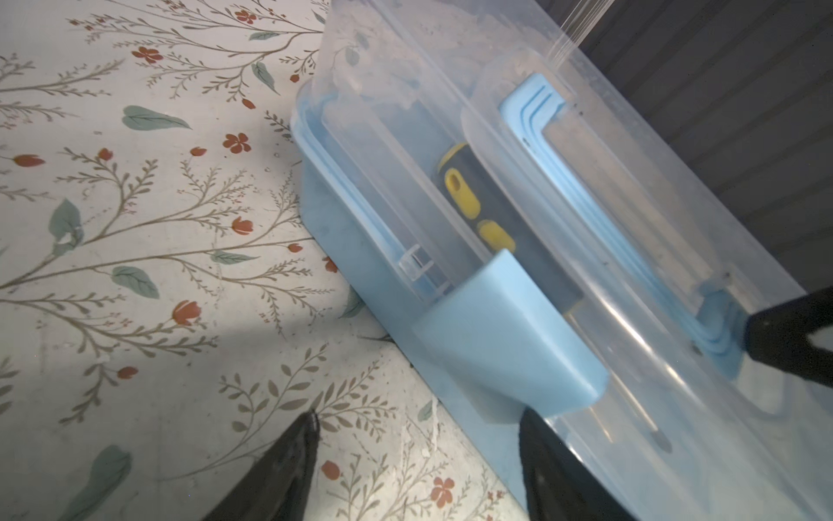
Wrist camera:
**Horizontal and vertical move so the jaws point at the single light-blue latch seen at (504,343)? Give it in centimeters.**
Roughly 2.8 cm right and 2.5 cm up.

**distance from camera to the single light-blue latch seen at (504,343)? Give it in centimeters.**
It's roughly 9.2 cm from the lens.

